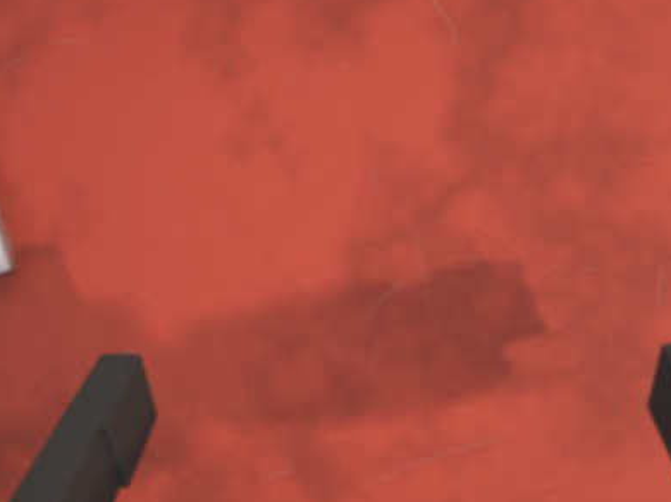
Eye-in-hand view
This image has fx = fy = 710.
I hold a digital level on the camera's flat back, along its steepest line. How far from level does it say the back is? 14°
